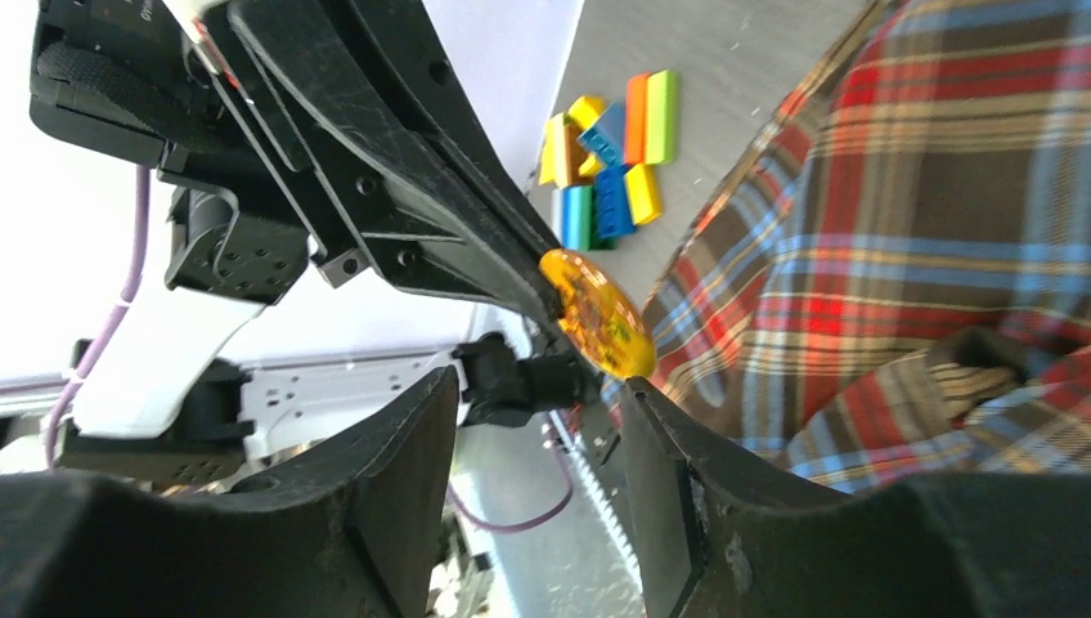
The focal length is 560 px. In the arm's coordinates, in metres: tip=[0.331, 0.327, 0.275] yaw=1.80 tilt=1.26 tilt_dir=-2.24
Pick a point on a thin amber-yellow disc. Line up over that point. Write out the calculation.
Thin amber-yellow disc: at (596, 313)
Going straight down, the gripper lands at: (935, 344)
Error right in the picture ≈ 0.013 m, after correcting for the viewing angle (in raw pixels, the point is left of the landing spot)
Error up in the picture ≈ 0.016 m
Picture right, in the arm's axes = (cos(yaw), sin(yaw)) = (cos(1.80), sin(1.80)) = (-0.227, 0.974)
Picture up, in the arm's axes = (-sin(yaw), cos(yaw)) = (-0.974, -0.227)
Move = error right * picture right + error up * picture up = 0.013 * (-0.227, 0.974) + 0.016 * (-0.974, -0.227) = (-0.019, 0.009) m
Goal = tip + move = (0.331, 0.327) + (-0.019, 0.009) = (0.312, 0.336) m
Length of the move = sqrt((-0.019)^2 + 0.009^2) = 0.021 m
Lined up already (within 0.02 m)? 0.021 >= 0.02, so no
